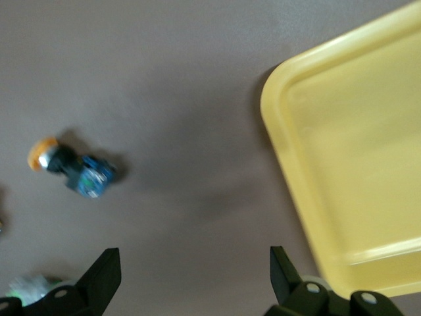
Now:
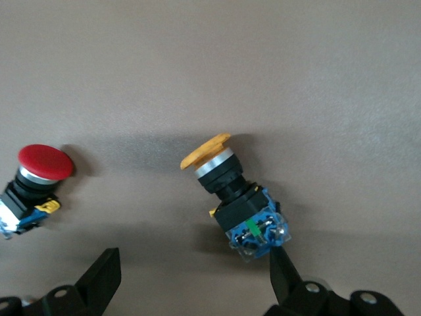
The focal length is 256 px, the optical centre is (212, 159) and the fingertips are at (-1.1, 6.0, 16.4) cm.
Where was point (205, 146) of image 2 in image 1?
[32, 152]
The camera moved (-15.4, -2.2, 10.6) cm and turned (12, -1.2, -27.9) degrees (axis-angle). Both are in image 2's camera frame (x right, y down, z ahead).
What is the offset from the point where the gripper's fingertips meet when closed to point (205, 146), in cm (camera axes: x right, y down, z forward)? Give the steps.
Same point in image 1: (32, 152)
Lens distortion: small
Without the rotation = (32, 152) rotated by (-12, 1.2, 27.9) degrees = (54, 123)
Disparity in x = 54 - 205 = -151 px
Pixels from centre = 54 - 212 = -158 px
Depth = (focal length * move right - pixels from centre * move ahead) / disparity = (256 * (-15.4) - (-158) * 10.6) / (-151) = (-3942.4 - (-1674.8)) / (-151) = -2267.6 / (-151) = 15.0 cm
Right of the camera = (x - centre x) * depth / focal length = (205 - 212) * 15.0 / 256 = -0.4 cm
Down from the camera = (y - centre y) * depth / focal length = (146 - 159) * 15.0 / 256 = -0.8 cm
Offset = (right, down, depth) - fingertips = (-0.4, -0.8, 15.0) - (-1.1, 6.0, 16.4) = (0.7, -6.8, -1.4) cm
Between the fingers? no
